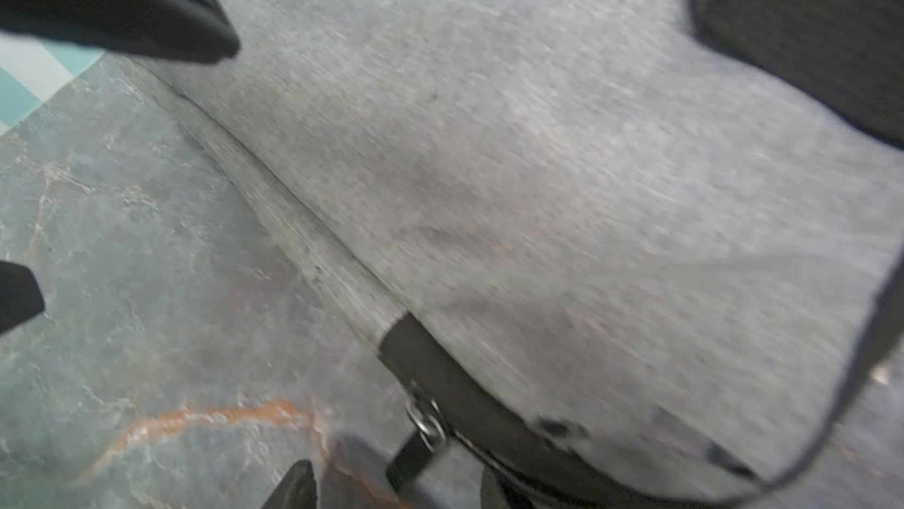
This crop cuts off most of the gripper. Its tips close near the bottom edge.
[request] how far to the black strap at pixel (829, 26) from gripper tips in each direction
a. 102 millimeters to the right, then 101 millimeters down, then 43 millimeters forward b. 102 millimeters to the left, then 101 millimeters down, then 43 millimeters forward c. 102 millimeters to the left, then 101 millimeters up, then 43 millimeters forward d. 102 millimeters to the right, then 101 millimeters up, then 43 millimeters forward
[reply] d
